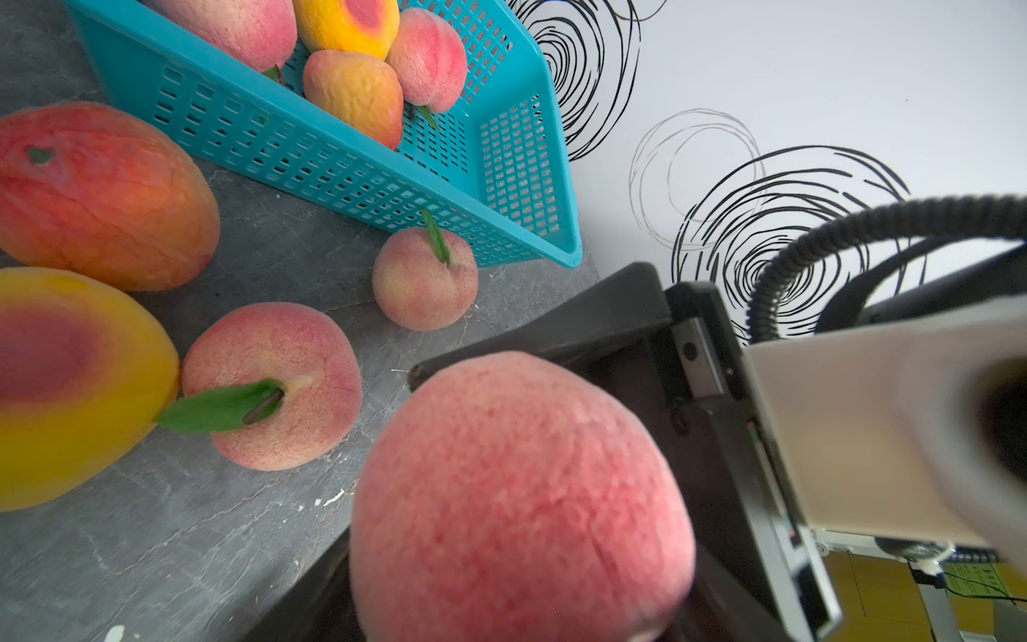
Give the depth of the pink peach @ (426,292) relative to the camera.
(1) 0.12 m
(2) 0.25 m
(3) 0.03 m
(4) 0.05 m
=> 2
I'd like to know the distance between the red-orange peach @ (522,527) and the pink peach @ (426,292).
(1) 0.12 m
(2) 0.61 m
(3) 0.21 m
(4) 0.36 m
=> 3
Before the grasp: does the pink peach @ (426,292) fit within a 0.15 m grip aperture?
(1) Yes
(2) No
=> 1
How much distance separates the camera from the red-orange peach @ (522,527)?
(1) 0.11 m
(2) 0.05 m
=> 2
